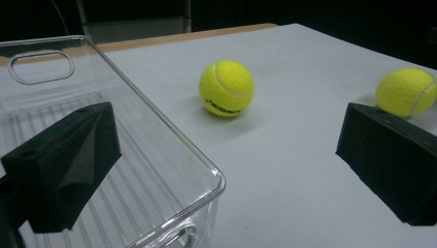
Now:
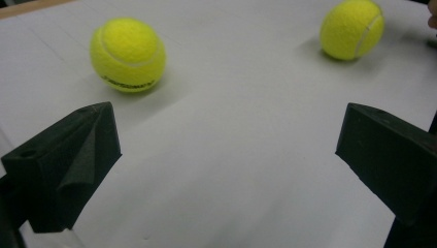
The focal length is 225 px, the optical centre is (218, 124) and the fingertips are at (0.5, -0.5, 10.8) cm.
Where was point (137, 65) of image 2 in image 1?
[237, 95]
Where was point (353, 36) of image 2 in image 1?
[409, 97]
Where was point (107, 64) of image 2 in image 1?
[216, 91]
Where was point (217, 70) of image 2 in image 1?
[287, 110]
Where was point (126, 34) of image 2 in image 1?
[234, 72]
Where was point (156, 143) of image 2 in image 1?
[244, 158]
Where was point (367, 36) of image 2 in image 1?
[422, 98]
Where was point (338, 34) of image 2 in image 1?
[395, 94]
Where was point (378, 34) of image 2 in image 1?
[433, 98]
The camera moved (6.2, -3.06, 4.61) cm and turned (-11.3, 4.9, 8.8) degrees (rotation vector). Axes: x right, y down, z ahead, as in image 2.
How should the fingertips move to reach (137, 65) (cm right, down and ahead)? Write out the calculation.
In image 1: (237, 95)
Lens distortion: small
Without the rotation = (237, 95) rotated by (11.3, -4.9, -8.8) degrees = (210, 47)
Disparity in x = 210 - 137 = 73 px
Pixels from centre = 210 - 218 = -8 px
Depth = (focal length * move right - pixels from centre * move ahead) / disparity = (225 * 6.2 - (-8) * 4.61) / 73 = (1395 - (-36.88)) / 73 = 1431.88 / 73 = 19.6 cm
Right of the camera = (x - centre x) * depth / focal length = (137 - 218) * 19.6 / 225 = -7.1 cm
Down from the camera = (y - centre y) * depth / focal length = (65 - 124) * 19.6 / 225 = -5.1 cm
From the fingertips = (right, down, depth) - fingertips = (-7.1, -5.1, 19.6) - (0.5, -0.5, 10.8) = (-7.6, -4.6, 8.8) cm
Between the fingers? no
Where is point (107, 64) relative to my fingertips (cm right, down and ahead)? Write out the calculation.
In image 1: (216, 91)
Lens distortion: small
Without the rotation = (216, 91) rotated by (11.3, -4.9, -8.8) degrees = (187, 46)
Disparity in x = 187 - 107 = 80 px
Pixels from centre = 187 - 218 = -31 px
Depth = (focal length * move right - pixels from centre * move ahead) / disparity = (225 * 6.2 - (-31) * 4.61) / 80 = (1395 - (-142.91)) / 80 = 1537.91 / 80 = 19.2 cm
Right of the camera = (x - centre x) * depth / focal length = (107 - 218) * 19.2 / 225 = -9.5 cm
Down from the camera = (y - centre y) * depth / focal length = (64 - 124) * 19.2 / 225 = -5.1 cm
From the fingertips = (right, down, depth) - fingertips = (-9.5, -5.1, 19.2) - (0.5, -0.5, 10.8) = (-10.0, -4.6, 8.4) cm
Between the fingers? no
